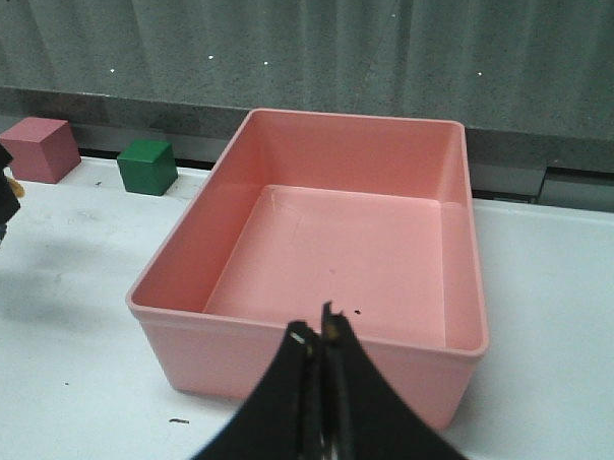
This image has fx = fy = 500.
Which has the lower depth value, the point at (9,436) or the point at (32,257)?
Answer:
The point at (9,436)
Range to the point at (187,417)?
Answer:
~38.5 cm
Camera distance of the point at (142,355)?
Answer:
~43.0 cm
Please determine whether the point at (36,320) is closer to the camera than the point at (517,445). Return a boolean.
Answer:
False
From where this photo was taken, how far away is the point at (379,277)?
Answer:
~49.2 cm
